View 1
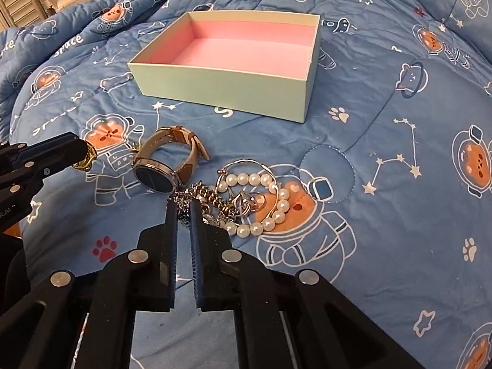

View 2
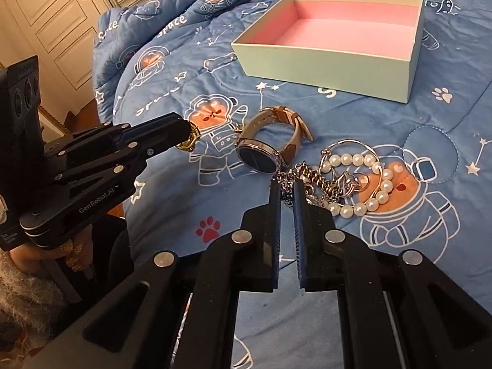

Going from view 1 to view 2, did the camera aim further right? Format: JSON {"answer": "no"}
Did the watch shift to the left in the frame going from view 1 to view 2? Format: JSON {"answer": "no"}
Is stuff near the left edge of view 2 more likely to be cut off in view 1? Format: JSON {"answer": "yes"}
